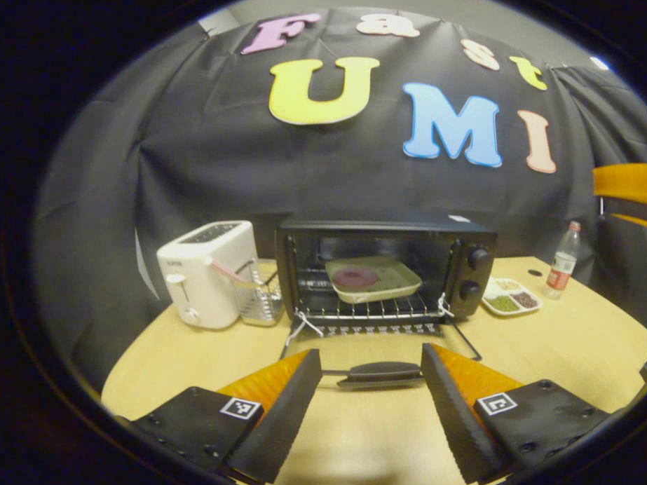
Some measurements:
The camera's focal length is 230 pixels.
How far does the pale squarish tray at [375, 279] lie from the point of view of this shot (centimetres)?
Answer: Approximately 39.6 cm.
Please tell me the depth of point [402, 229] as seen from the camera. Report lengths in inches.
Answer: Looks like 12.0 in.
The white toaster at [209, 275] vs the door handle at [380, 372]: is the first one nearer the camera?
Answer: no
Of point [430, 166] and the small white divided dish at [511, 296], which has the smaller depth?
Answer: The small white divided dish at [511, 296] is nearer.
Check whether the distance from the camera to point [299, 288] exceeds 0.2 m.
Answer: yes
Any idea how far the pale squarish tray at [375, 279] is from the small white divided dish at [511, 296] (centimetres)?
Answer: The distance is about 33.3 cm.
